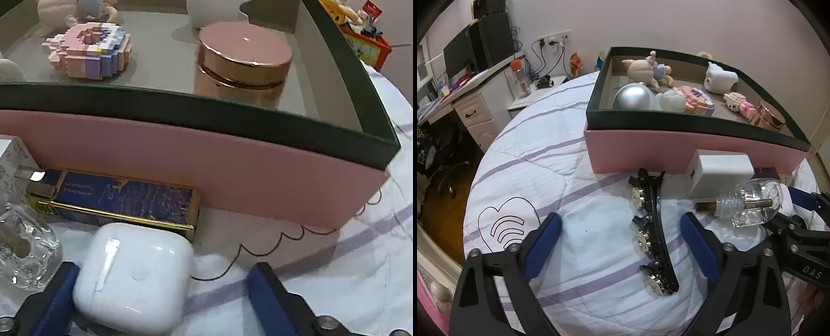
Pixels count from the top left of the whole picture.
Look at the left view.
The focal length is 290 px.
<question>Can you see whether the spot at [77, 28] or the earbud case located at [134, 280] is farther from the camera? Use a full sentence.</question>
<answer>Of the pair the spot at [77, 28] and the earbud case located at [134, 280], the one farther out is the spot at [77, 28].</answer>
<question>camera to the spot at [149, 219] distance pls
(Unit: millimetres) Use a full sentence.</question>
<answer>From the lens, the spot at [149, 219] is about 112mm away.</answer>
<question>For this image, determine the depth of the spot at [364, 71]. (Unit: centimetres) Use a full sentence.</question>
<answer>In this image, the depth of the spot at [364, 71] is roughly 12.1cm.</answer>
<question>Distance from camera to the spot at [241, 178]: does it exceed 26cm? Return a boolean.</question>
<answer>False</answer>
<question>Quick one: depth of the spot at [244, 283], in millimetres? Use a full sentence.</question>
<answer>The spot at [244, 283] sits 111mm from the camera.</answer>
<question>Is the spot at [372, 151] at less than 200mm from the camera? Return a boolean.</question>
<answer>True</answer>
